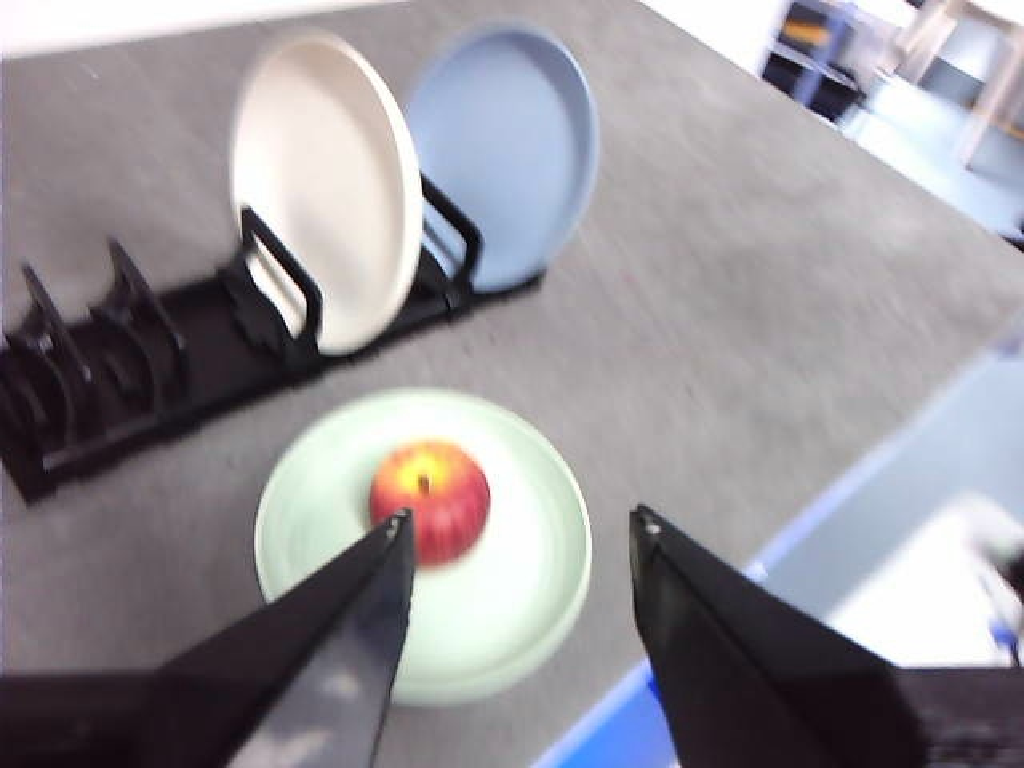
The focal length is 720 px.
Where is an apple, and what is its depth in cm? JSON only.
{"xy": [432, 479], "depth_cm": 41.4}
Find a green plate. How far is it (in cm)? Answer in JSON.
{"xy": [492, 612], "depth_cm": 43.3}
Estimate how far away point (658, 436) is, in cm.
55.3
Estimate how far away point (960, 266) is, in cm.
78.6
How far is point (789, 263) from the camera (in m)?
0.730
